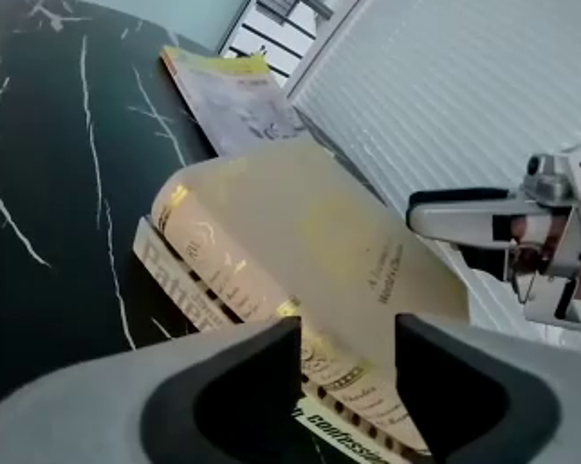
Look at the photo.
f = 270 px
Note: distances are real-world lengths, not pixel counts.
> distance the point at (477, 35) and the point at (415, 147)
The distance is about 0.251 m.
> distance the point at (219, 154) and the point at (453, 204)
The distance is about 0.238 m.
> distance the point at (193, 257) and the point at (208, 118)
The distance is about 0.219 m.
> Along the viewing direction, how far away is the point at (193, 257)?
The depth is 0.152 m.
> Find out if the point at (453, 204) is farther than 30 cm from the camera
No
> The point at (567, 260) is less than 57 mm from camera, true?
No
